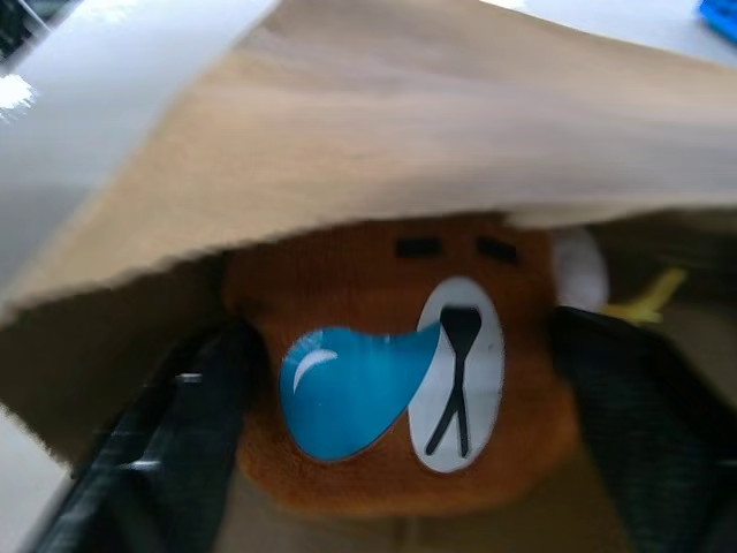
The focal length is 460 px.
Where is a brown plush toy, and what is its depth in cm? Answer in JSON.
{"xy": [416, 398], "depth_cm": 8.8}
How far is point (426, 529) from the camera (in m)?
0.107
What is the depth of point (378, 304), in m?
0.091
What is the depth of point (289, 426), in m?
0.088
